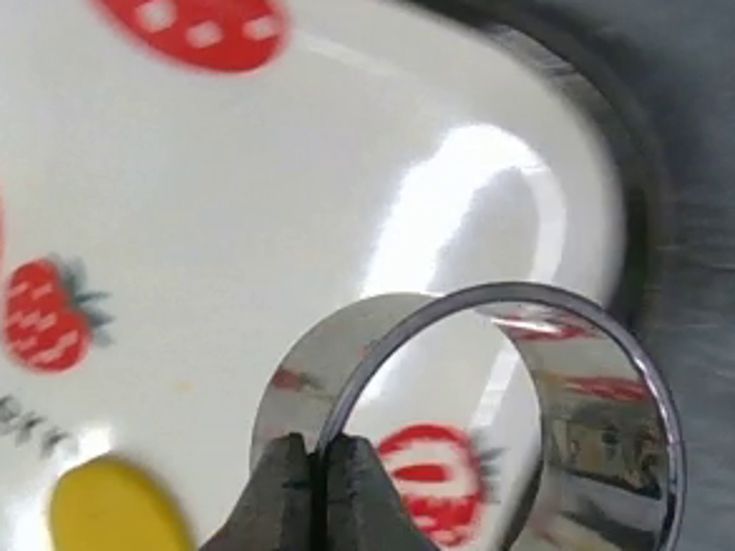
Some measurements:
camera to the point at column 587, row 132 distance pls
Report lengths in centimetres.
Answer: 21.1
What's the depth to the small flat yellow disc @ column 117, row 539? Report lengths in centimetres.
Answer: 30.6
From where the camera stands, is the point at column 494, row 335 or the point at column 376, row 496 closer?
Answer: point at column 376, row 496
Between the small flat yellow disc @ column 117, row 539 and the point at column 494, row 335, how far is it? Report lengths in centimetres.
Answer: 13.4
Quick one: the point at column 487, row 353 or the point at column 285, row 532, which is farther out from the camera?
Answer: point at column 487, row 353
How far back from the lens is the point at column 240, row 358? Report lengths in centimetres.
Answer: 27.7
